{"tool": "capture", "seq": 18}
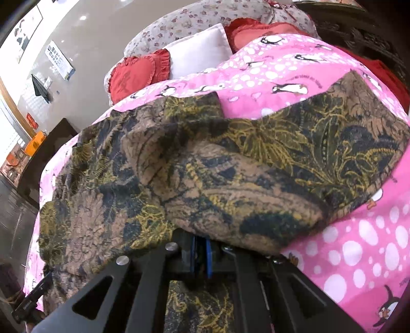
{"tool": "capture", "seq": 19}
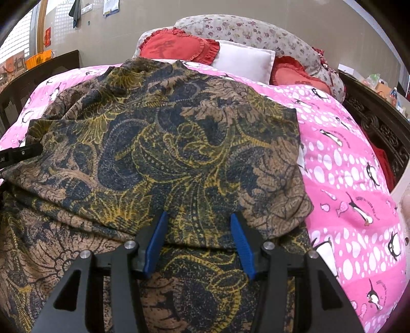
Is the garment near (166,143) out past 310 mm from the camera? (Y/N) N
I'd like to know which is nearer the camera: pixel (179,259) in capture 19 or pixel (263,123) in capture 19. pixel (179,259) in capture 19
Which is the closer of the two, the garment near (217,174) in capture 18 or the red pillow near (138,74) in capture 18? The garment, I think.
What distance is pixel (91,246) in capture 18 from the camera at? About 149 mm from the camera.
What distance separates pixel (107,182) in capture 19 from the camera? Looks like 117 mm.
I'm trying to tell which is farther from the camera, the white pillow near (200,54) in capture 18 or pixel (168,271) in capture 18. That would be the white pillow near (200,54) in capture 18.
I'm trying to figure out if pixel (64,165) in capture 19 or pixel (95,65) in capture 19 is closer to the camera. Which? Should be pixel (64,165) in capture 19.
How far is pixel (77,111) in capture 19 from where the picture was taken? That's 172 mm.
